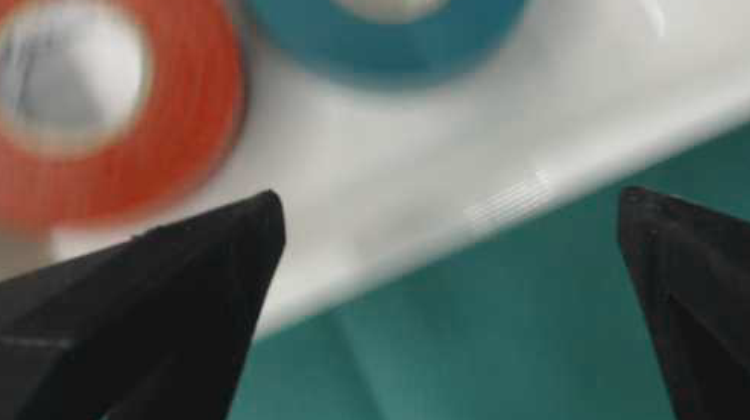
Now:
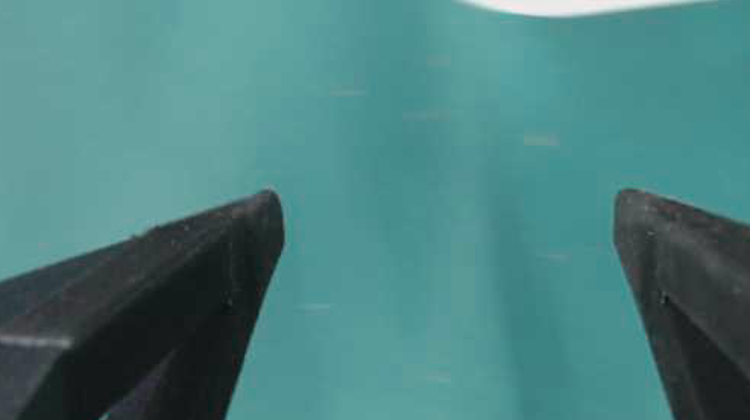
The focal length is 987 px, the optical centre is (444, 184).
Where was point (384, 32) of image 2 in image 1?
out of view
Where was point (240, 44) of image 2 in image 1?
out of view
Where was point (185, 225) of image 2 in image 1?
on the gripper
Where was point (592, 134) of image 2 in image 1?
out of view
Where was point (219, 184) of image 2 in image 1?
out of view
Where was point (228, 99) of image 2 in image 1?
out of view
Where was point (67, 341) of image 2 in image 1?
on the gripper
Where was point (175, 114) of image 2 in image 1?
out of view
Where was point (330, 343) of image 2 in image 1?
out of view
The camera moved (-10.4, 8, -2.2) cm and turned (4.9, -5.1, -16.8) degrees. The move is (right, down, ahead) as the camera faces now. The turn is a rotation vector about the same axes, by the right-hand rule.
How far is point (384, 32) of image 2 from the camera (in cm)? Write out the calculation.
Match in image 1: out of view, so can't triangulate
Depth: about 25.2 cm
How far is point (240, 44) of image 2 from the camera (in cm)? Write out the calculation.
Match in image 1: out of view, so can't triangulate
Depth: about 24.9 cm
